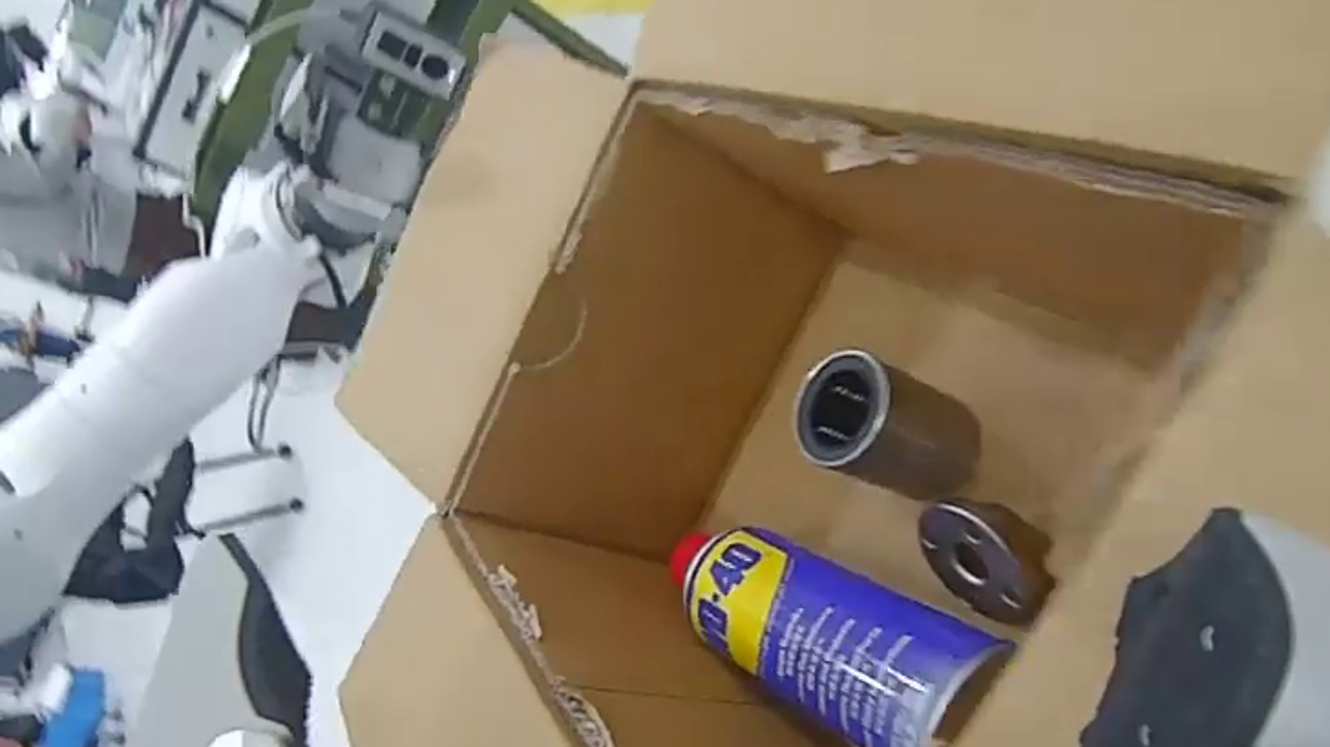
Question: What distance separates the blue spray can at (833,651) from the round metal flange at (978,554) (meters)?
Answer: Roughly 0.070 metres

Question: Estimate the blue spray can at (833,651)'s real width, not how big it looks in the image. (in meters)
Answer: Roughly 0.065 metres

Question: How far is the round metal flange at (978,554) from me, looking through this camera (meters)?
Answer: Roughly 0.348 metres

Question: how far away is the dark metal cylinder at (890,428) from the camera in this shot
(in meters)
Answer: Roughly 0.354 metres

